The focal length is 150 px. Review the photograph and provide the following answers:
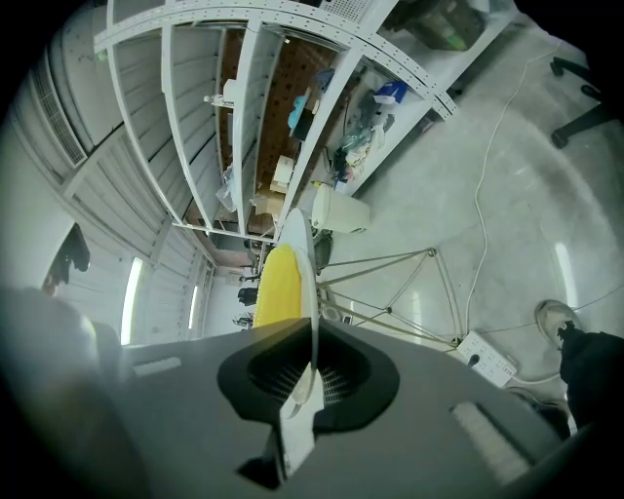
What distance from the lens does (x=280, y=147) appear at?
4.135ft

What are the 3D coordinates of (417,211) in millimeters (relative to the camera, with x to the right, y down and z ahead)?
(524, -191, 645)

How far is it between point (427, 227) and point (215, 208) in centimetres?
201.4

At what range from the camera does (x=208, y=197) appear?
1.278 meters

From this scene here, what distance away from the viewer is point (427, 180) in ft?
1.945

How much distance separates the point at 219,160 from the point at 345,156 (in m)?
1.283

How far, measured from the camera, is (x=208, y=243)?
3.351 meters

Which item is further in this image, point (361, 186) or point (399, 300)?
point (361, 186)

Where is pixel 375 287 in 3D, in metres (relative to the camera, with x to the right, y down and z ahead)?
(0.372, 0.238, 0.837)

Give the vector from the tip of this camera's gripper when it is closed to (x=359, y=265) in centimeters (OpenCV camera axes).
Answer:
(33.8, 7.2, 94.6)

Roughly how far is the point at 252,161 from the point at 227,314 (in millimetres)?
5084

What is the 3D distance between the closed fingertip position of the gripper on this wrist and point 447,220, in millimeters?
712

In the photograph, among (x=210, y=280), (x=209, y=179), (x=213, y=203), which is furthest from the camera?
(x=210, y=280)

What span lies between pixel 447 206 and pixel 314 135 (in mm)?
727

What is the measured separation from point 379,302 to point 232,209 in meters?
1.422

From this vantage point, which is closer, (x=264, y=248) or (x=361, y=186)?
(x=361, y=186)

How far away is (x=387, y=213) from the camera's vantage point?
0.846 meters

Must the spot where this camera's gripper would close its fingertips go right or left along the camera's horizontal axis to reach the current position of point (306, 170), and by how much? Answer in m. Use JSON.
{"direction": "left", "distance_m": 0.076}

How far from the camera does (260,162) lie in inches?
54.80

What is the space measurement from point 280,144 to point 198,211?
1967 millimetres

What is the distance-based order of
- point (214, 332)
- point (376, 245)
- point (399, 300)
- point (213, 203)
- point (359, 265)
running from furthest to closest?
1. point (214, 332)
2. point (213, 203)
3. point (359, 265)
4. point (376, 245)
5. point (399, 300)

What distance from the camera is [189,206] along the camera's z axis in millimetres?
1540

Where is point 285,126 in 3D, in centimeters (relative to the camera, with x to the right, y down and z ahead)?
(-25.5, -107.9, 106.5)

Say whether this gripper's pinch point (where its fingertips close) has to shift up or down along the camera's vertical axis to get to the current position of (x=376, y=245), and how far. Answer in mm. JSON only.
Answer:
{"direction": "up", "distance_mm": 76}

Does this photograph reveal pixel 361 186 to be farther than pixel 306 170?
No

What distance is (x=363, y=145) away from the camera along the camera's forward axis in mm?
816

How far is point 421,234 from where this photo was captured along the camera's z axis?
2.010 feet
